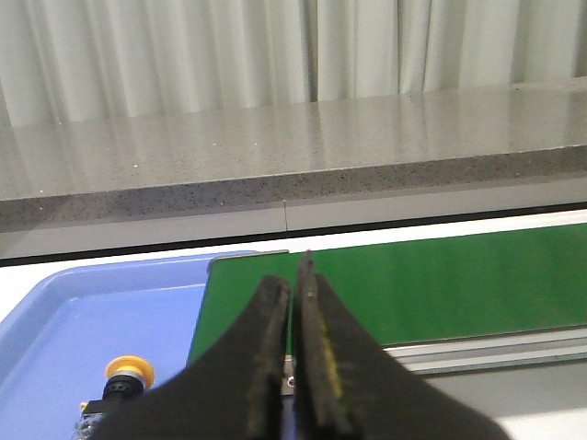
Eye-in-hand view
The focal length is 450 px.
Which is nearer to us in this shot, the button seen at column 128, row 375 or the light blue tray seen at column 82, row 322?
The button.
Which is nearer to us in this shot, the spot at pixel column 157, row 215 or the spot at pixel column 514, row 357?
The spot at pixel column 514, row 357.
Which is nearer to us in this shot, the spot at pixel column 324, row 280 or the spot at pixel column 569, row 259?
The spot at pixel column 324, row 280.
Which is nearer to us in this shot, the spot at pixel column 35, row 372 or the spot at pixel column 65, row 94?
The spot at pixel column 35, row 372.
depth from camera for the spot at pixel column 443, row 47
About 112.6cm.
Using depth, how far is the button seen at column 128, row 375 from the light blue tray seen at column 82, row 322?
About 15.7cm.
The spot at pixel column 443, row 47 and the spot at pixel column 569, row 259: distance?
About 88.7cm.
